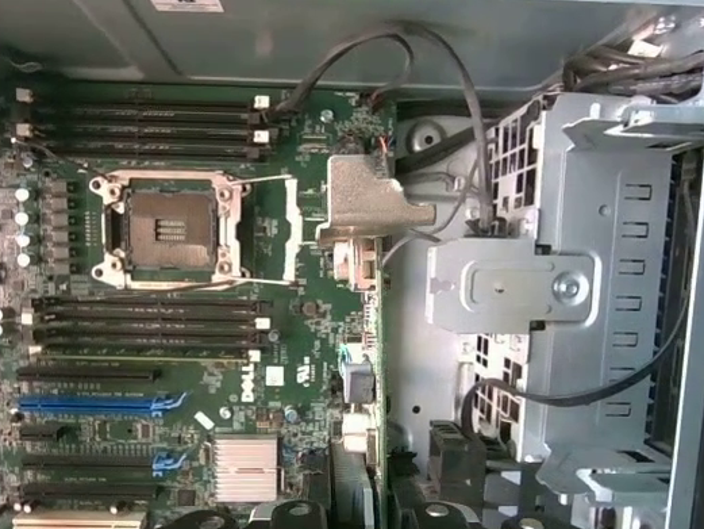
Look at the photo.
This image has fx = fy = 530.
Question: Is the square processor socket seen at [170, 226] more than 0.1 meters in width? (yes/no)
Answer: No

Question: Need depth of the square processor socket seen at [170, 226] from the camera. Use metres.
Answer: 0.342 meters

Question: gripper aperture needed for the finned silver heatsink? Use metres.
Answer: 0.042 meters

